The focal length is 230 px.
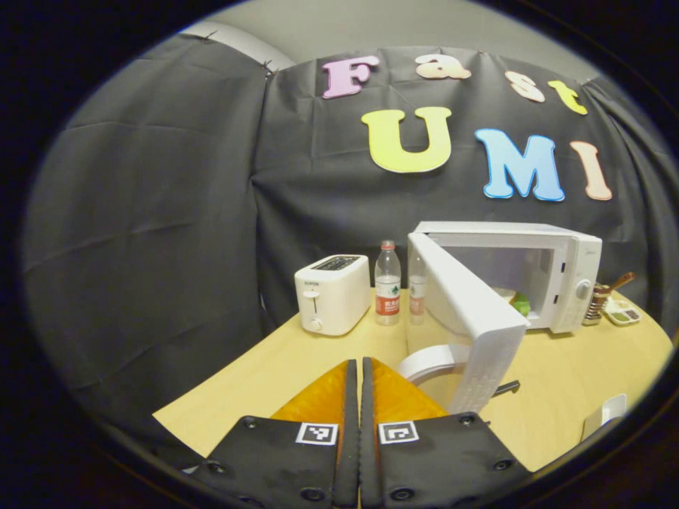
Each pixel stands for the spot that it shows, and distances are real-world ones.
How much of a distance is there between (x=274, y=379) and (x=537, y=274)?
638 millimetres

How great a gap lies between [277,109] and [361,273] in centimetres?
95.7

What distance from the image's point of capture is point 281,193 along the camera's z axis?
2.855 ft

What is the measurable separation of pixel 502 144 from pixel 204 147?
3.673 ft

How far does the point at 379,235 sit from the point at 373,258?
0.326 feet

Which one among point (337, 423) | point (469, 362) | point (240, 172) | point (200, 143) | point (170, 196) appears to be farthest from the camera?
point (240, 172)

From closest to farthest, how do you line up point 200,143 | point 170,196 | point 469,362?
point 469,362 → point 170,196 → point 200,143

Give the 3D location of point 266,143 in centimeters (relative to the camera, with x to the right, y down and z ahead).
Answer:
(-34.2, -57.1, 87.5)

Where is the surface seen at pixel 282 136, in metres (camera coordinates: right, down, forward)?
(-0.261, -0.585, 0.850)

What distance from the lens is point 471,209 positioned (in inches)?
27.04

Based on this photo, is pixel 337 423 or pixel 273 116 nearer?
pixel 337 423

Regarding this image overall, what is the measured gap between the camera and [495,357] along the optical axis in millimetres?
93

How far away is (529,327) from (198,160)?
1.18m

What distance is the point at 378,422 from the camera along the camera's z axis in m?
0.07

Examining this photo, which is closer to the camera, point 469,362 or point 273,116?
point 469,362

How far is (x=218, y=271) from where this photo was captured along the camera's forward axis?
2.474ft

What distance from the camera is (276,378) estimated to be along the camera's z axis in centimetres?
36.5

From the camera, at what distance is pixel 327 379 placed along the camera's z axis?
0.11 metres

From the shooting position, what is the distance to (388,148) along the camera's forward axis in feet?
2.38

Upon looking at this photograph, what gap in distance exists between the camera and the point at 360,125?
0.75 metres

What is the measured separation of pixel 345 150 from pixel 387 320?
68.7 cm

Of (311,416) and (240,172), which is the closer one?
(311,416)

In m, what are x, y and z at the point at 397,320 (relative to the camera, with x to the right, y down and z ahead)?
(0.151, 0.200, 0.563)
